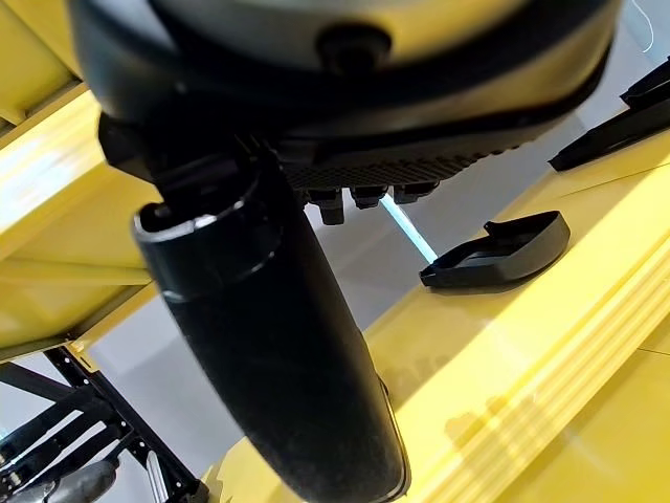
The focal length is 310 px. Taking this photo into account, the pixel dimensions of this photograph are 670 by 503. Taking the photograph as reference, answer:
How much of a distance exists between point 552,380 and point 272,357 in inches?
11.60

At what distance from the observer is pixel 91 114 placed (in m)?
0.241

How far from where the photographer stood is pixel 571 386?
0.899ft

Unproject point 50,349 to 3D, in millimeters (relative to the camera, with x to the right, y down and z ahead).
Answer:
(-507, 155, 562)

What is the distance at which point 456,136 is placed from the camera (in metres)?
0.063

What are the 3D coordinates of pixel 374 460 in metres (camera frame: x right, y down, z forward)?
(0.010, 0.053, 0.085)

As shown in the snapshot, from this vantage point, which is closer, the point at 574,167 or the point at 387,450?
the point at 387,450

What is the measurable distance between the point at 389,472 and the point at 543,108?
97 millimetres

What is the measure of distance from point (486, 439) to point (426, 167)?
26.8cm

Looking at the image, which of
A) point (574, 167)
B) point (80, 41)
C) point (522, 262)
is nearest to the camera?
point (80, 41)

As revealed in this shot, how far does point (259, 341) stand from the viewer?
0.063 metres

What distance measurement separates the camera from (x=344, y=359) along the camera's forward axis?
0.073 m

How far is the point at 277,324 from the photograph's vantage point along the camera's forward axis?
0.063m

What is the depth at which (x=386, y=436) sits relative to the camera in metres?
0.088

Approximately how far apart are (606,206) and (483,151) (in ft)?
1.509

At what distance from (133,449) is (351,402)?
751 mm

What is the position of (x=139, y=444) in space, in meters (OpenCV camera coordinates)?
(-0.387, 0.359, 0.626)

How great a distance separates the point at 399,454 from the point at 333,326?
0.054 meters

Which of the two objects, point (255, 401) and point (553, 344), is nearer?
point (255, 401)

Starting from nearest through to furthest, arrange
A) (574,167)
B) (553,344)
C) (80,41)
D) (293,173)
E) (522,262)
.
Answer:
1. (80,41)
2. (293,173)
3. (553,344)
4. (522,262)
5. (574,167)

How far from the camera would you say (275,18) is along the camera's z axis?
0.148 ft

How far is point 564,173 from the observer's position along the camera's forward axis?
63.6 centimetres

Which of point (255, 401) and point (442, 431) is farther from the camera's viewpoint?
point (442, 431)
